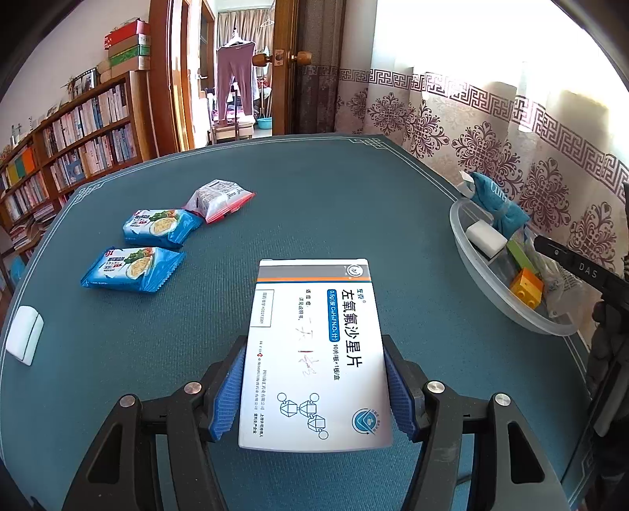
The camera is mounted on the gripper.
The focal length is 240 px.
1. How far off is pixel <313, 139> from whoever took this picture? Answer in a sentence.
From the viewpoint of this photo, pixel <313, 139> is 46.2 cm away.
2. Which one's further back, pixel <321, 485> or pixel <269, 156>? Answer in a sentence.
In terms of distance to the camera, between pixel <321, 485> and pixel <269, 156> the larger belongs to pixel <269, 156>.
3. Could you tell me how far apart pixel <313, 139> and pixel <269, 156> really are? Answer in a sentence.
Measured point to point, pixel <313, 139> and pixel <269, 156> are 13.8 cm apart.
